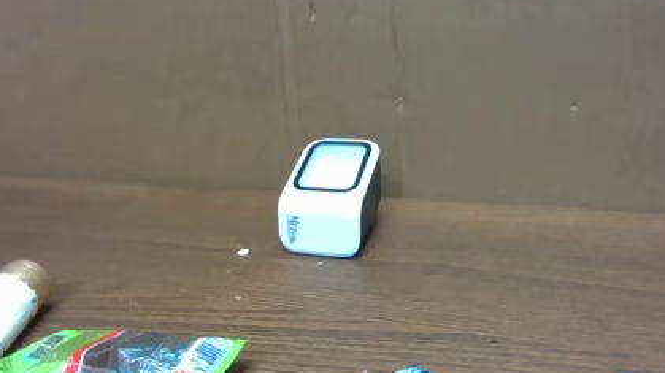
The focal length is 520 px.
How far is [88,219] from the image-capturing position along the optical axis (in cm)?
68.3

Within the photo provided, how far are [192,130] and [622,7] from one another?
55.1 cm

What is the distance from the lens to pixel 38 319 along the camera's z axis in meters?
0.472

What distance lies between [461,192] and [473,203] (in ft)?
0.080

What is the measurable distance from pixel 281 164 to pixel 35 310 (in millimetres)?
351

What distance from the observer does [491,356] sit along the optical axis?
36.8cm

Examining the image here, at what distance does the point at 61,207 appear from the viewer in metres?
0.736

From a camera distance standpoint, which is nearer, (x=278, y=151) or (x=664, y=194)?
(x=664, y=194)

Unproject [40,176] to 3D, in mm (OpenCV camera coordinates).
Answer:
(-495, -15, 888)

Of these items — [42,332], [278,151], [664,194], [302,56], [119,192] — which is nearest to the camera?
[42,332]

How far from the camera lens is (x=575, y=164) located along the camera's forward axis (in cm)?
57.5

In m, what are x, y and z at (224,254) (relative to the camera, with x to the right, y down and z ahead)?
(-0.116, 0.074, 0.556)

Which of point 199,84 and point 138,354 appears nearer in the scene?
point 138,354

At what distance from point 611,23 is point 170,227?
0.540 m

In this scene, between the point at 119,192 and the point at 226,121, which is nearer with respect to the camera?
the point at 226,121

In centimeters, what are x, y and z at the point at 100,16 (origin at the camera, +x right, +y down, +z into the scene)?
(-32.0, -23.4, 73.3)

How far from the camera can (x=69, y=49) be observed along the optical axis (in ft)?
2.540

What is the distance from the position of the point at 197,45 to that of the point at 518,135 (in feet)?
1.394

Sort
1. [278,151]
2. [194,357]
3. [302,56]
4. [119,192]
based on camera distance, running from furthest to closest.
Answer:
1. [119,192]
2. [278,151]
3. [302,56]
4. [194,357]

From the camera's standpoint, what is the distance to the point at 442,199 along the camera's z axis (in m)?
0.641

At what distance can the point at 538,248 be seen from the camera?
1.665ft

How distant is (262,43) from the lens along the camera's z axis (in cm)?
66.1

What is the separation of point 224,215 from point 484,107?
0.343m
